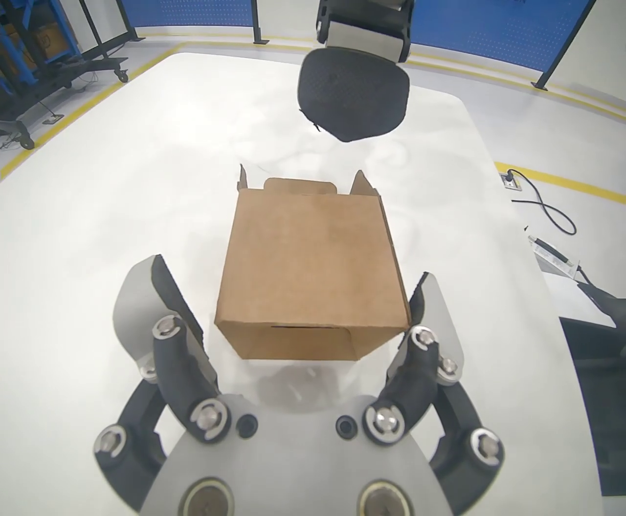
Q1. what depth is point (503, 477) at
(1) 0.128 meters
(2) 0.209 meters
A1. 1

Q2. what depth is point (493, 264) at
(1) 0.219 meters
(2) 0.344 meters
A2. 1

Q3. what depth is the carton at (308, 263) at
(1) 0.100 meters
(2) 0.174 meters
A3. 1

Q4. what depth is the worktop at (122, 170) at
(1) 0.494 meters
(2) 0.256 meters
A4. 2

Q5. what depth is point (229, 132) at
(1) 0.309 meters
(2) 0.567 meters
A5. 1

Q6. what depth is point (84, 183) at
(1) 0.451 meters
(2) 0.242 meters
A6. 2

